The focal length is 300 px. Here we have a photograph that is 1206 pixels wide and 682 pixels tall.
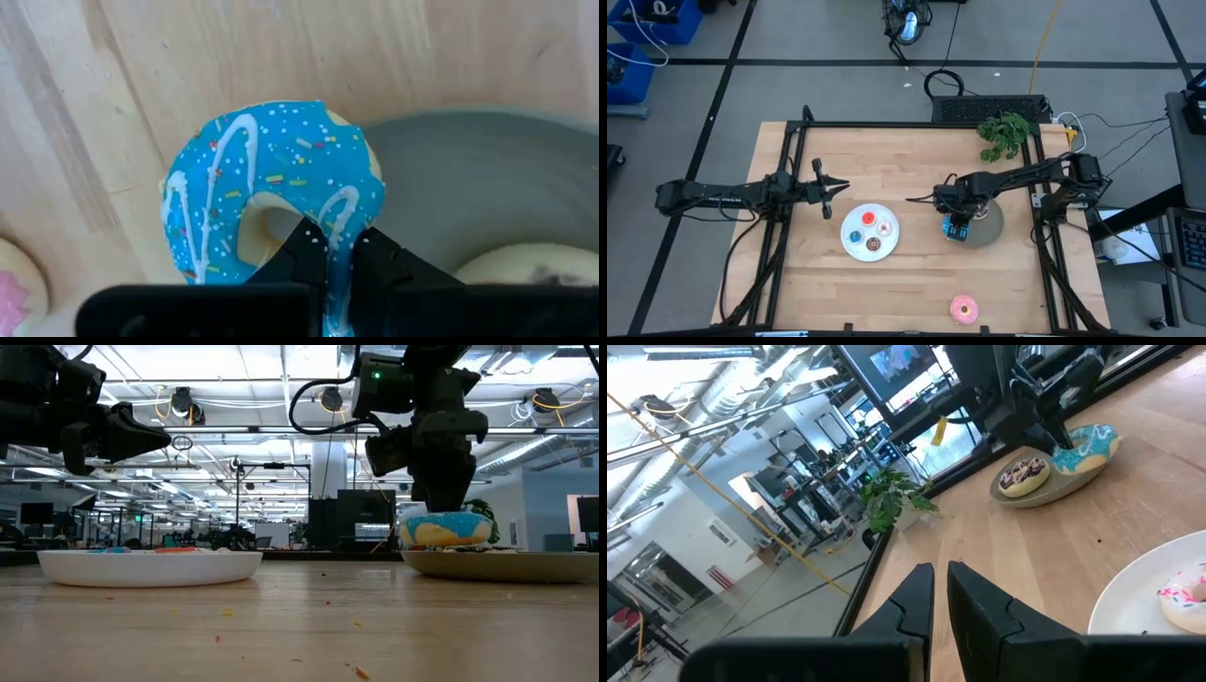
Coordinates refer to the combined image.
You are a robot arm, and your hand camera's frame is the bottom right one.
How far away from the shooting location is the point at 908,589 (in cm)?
8.0

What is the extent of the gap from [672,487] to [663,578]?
4.031ft

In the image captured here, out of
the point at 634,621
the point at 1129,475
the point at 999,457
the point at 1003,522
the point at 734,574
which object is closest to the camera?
the point at 1129,475

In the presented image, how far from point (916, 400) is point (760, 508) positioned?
348.6 cm

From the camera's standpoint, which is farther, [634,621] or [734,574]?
[734,574]

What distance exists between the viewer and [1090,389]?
0.572 metres

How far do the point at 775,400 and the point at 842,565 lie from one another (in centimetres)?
259.4

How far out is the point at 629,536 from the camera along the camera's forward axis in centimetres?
389.6

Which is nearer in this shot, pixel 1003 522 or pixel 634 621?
pixel 1003 522

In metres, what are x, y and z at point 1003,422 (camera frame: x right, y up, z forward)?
(0.107, 0.105, 0.341)

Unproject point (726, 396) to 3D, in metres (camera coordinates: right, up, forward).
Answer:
(-2.202, 1.450, 3.639)

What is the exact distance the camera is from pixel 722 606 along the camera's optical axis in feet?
12.944

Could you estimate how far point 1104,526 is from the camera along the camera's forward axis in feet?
1.028

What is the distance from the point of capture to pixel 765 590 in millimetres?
3863

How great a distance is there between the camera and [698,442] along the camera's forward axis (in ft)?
12.635

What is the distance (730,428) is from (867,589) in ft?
13.954

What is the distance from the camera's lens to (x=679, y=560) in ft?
13.491
